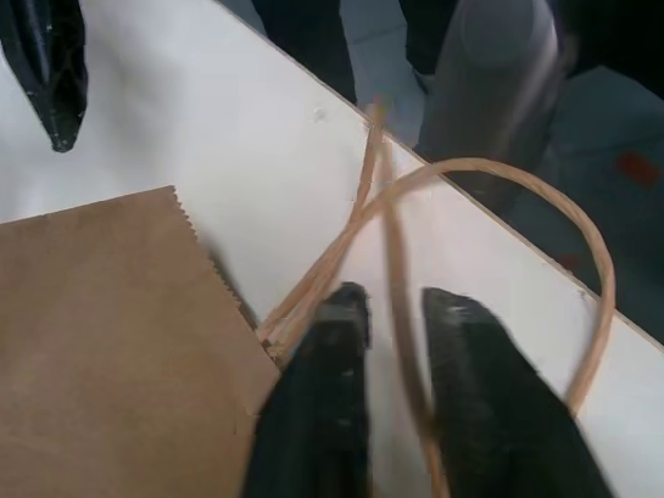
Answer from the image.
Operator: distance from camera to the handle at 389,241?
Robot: It's roughly 15.5 cm from the lens.
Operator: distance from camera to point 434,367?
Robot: It's roughly 8.0 cm from the lens.
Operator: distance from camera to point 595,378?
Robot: It's roughly 11.7 cm from the lens.
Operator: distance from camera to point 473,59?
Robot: It's roughly 32.2 cm from the lens.
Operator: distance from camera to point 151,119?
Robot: It's roughly 22.9 cm from the lens.
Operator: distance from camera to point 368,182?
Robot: It's roughly 16.8 cm from the lens.
